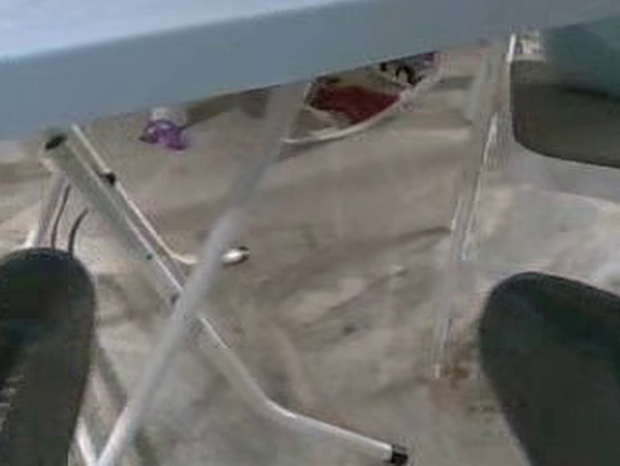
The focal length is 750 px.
Seen from the camera, point (525, 291) lies at a depth of 0.099 metres.
In this image, the depth of point (576, 140) is roughly 0.952 metres.
Point (131, 28) lies at roughly 0.323 metres from the camera.
A straight line from point (600, 321) to point (63, 153) would be 0.575 metres long.
From the lens, point (600, 321) is about 0.088 metres away.
Of the pair point (65, 69) and point (315, 286), the one farther out is point (315, 286).
